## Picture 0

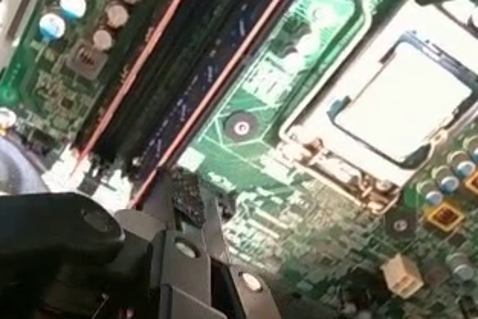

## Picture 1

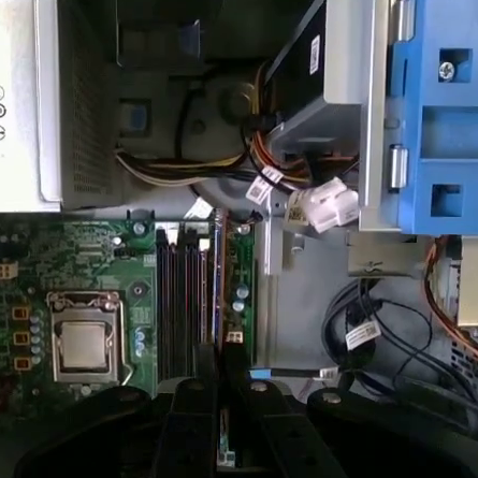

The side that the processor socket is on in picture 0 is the right.
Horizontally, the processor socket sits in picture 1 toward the left.
